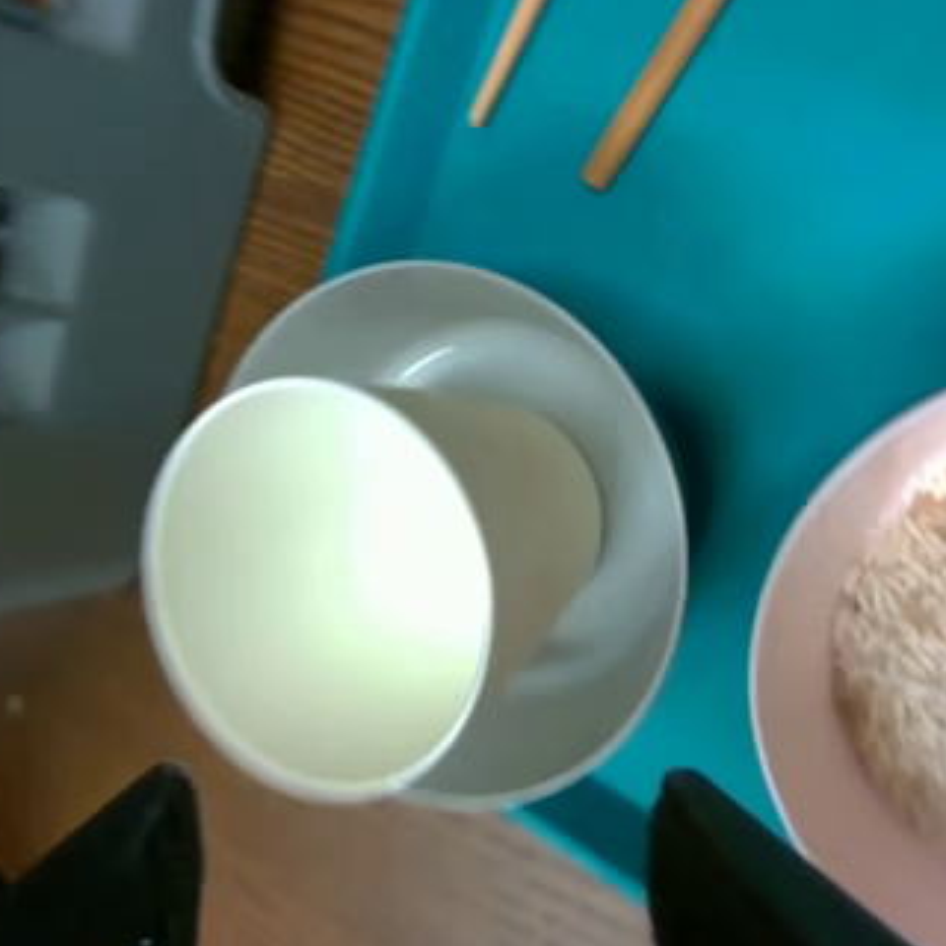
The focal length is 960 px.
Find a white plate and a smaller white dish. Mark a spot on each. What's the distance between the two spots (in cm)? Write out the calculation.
White plate: at (439, 326), depth ≈ 23.8 cm
Smaller white dish: at (373, 515), depth ≈ 17.4 cm
Offset across the image ≈ 4.5 cm
Depth offset = 23.8 − 17.4 = 6.4 cm
Total distance = √(offset across the image² + depth offset²) = √(4.5² + 6.4²) = 7.8 cm
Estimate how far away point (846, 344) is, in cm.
20.6
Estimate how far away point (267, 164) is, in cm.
27.8
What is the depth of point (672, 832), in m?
0.087
